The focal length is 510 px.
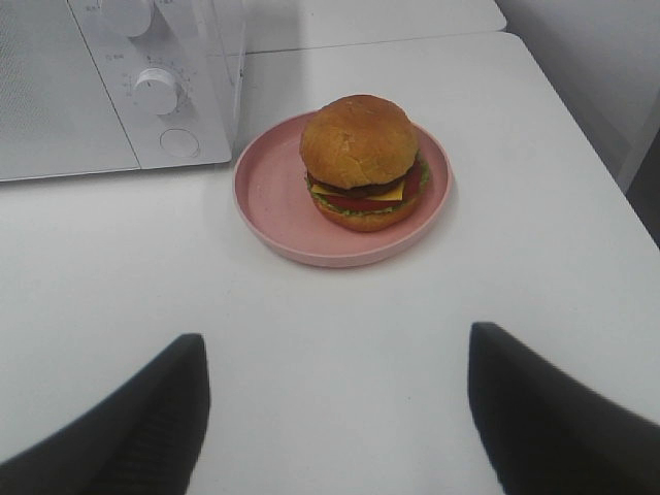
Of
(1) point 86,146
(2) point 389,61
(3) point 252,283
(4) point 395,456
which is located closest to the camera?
(4) point 395,456

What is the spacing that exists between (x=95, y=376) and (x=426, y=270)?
0.273 metres

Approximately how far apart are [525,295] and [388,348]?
12.2cm

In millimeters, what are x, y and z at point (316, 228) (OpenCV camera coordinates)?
(-13, -1, 473)

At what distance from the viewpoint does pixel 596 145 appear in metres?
0.717

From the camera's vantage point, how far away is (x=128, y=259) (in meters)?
0.466

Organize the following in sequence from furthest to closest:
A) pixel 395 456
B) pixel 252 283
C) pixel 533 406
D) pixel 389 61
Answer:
pixel 389 61 > pixel 252 283 > pixel 395 456 > pixel 533 406

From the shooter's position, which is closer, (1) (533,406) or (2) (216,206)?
(1) (533,406)

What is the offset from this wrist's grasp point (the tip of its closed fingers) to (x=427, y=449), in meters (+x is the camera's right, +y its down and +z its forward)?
(0.063, 0.113, 0.221)

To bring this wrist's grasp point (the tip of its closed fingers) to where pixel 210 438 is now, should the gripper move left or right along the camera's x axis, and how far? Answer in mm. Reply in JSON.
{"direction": "left", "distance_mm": 82}

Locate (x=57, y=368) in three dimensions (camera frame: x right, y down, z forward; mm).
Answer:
(-208, 106, 396)

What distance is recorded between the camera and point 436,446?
342 mm

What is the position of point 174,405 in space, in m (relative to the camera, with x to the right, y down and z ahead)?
(-0.029, 0.033, 0.097)

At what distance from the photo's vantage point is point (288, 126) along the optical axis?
0.547 metres

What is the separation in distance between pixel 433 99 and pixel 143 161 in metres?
0.333

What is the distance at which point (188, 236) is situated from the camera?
0.481 metres

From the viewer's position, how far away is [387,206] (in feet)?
1.450

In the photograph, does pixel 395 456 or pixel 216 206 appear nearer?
pixel 395 456

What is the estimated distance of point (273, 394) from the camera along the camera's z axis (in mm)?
372

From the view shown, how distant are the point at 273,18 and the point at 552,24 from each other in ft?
1.318

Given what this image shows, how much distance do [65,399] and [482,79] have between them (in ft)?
1.801

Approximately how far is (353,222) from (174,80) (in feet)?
0.646

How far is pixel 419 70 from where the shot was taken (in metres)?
0.655

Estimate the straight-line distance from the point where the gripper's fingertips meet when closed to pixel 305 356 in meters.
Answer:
0.279

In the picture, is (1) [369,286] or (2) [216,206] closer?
(1) [369,286]

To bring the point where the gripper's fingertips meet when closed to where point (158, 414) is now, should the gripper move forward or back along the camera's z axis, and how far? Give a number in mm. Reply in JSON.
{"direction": "back", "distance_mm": 31}

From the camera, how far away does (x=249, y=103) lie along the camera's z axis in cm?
62.4
